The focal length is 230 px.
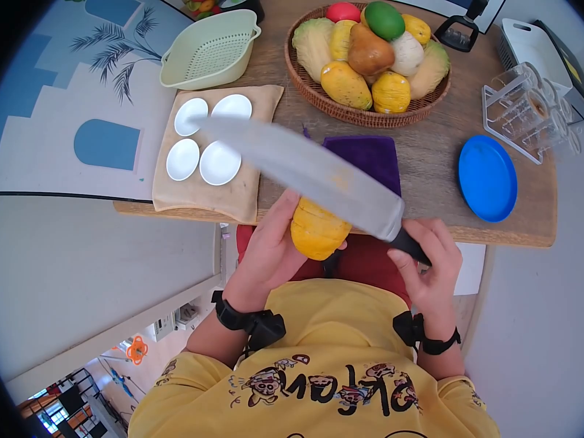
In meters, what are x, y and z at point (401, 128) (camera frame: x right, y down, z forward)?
(0.204, -0.176, 0.366)

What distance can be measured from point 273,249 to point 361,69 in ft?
0.92

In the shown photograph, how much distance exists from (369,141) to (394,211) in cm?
20.3

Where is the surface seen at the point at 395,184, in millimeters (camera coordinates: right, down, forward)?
(181, -62, 364)

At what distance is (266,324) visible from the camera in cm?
24.9

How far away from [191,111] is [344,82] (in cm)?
31.5

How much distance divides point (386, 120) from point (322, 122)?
119mm

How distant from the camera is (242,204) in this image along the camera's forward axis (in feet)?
1.30

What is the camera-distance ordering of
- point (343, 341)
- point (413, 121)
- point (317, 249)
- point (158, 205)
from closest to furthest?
point (317, 249) < point (343, 341) < point (413, 121) < point (158, 205)

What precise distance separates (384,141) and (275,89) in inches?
9.03

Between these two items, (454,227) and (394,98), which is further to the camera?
(454,227)

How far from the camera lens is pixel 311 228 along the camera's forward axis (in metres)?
0.20

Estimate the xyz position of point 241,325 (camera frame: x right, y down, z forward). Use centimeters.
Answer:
(-6.9, 13.9, 26.7)

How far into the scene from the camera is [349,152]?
1.211ft

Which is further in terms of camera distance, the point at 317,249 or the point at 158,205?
the point at 158,205

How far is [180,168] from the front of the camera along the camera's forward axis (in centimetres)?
40.8

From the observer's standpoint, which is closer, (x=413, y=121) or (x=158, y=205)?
(x=413, y=121)

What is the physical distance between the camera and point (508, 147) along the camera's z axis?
31.2 cm

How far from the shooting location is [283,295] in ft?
1.28

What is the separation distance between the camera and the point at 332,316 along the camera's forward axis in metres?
0.32

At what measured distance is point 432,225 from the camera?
20.5 centimetres

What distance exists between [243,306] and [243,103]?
34.7cm

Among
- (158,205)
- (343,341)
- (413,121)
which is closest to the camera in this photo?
(343,341)
